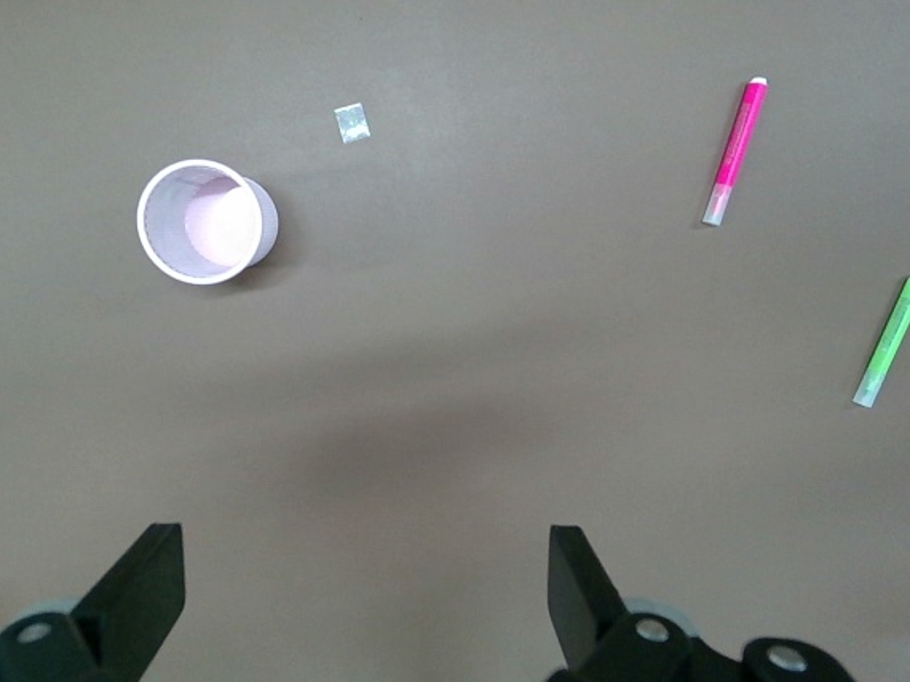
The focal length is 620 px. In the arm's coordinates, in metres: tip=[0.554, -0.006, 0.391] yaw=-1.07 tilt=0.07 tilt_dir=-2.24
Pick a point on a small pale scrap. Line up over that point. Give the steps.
Small pale scrap: at (352, 125)
Spot straight below the gripper: (383, 307)
Gap right in the image ≈ -0.024 m
Gap up in the image ≈ 0.159 m
Image right, in the arm's axes = (cos(yaw), sin(yaw)) = (cos(-1.07), sin(-1.07)) = (0.480, -0.877)
Image up, in the arm's axes = (-sin(yaw), cos(yaw)) = (0.877, 0.480)
Move = gap right · image right + gap up · image up = -0.024 · (0.480, -0.877) + 0.159 · (0.877, 0.480) = (0.128, 0.097) m
New position = tip + move = (0.554, -0.006) + (0.128, 0.097) = (0.682, 0.091) m
Length of the move = √(0.128² + 0.097²) = 0.161 m
Lined up already (within 0.02 m)? 0.161 ≥ 0.02, so no
